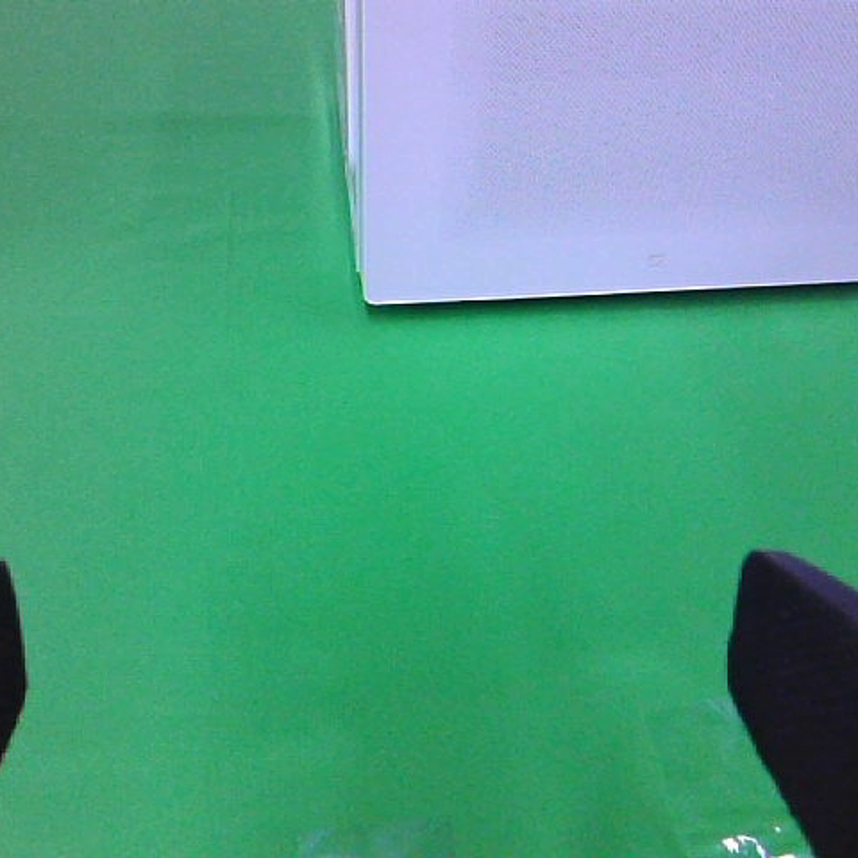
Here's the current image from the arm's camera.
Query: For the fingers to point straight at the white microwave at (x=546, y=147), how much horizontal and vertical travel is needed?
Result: Right 0.09 metres / up 0.03 metres
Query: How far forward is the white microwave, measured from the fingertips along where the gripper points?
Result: 0.39 metres
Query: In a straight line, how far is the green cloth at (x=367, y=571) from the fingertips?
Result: 0.32 metres
